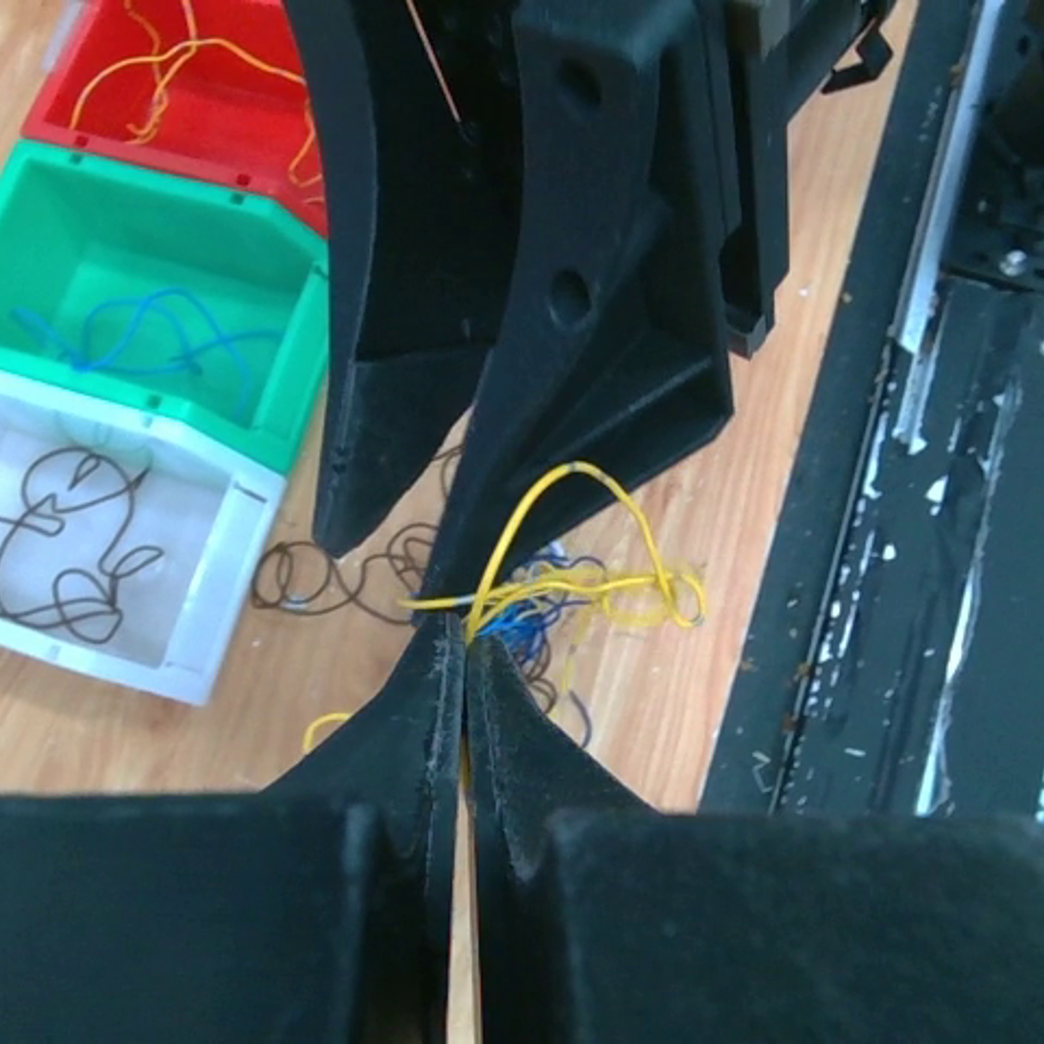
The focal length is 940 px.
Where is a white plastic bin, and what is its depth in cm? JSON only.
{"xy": [122, 620], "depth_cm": 48.7}
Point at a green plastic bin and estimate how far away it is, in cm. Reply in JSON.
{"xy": [135, 294], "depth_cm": 53.7}
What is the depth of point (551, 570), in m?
0.461
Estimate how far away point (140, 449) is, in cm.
46.7
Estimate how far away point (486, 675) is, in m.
0.120
